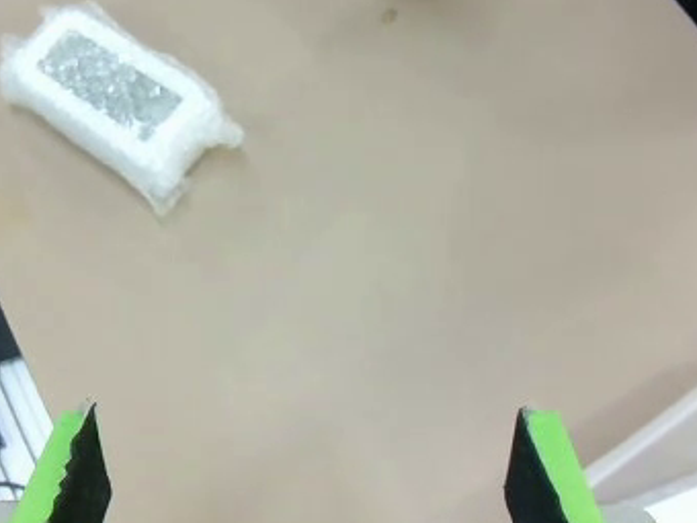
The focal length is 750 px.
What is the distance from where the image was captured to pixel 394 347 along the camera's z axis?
1.583 feet

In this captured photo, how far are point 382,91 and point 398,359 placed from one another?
19.5cm

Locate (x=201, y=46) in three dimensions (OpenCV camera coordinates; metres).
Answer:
(-0.108, -0.161, 0.536)

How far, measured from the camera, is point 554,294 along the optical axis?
0.49 meters

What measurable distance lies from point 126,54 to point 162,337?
7.49 inches

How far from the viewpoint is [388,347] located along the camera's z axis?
0.48 metres

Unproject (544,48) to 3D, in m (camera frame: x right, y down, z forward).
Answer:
(0.153, -0.160, 0.545)

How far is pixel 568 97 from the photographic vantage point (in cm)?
53.1

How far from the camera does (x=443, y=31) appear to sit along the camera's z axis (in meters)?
0.55

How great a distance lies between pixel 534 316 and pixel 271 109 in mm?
234

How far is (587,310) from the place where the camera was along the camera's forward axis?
484mm

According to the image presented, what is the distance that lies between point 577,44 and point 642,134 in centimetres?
8.7

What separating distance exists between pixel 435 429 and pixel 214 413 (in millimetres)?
142

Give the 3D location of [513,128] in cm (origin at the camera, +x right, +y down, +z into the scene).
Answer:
(12.0, -9.4, 52.5)

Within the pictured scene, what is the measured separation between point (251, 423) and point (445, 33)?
31.8 cm

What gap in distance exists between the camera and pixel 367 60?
0.54m

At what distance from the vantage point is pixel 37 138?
51.6cm

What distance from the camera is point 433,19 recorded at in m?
0.55
